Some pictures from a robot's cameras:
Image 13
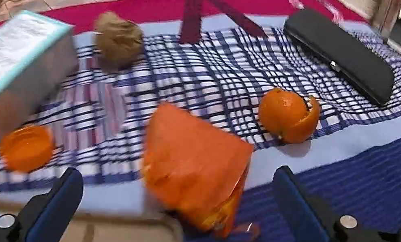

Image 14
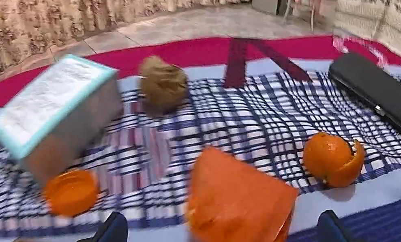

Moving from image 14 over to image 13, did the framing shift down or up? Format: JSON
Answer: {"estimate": "down"}
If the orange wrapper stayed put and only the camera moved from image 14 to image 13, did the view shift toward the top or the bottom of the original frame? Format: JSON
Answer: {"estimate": "the bottom"}
